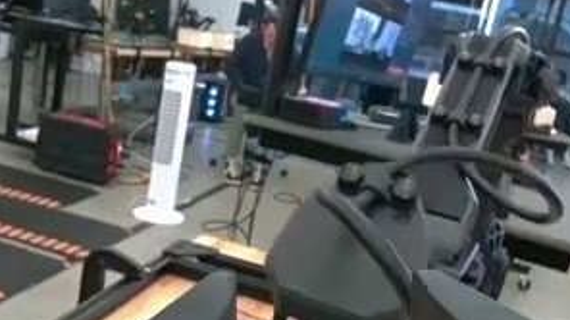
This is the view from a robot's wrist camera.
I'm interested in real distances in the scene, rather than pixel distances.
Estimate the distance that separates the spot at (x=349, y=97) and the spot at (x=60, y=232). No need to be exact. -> Around 7 ft
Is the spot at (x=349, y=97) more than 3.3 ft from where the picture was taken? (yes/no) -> Yes
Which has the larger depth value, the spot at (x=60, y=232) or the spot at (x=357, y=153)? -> The spot at (x=60, y=232)
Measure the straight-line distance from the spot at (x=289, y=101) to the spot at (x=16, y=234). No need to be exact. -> Around 7 ft
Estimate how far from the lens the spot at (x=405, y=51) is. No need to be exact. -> Around 6 ft
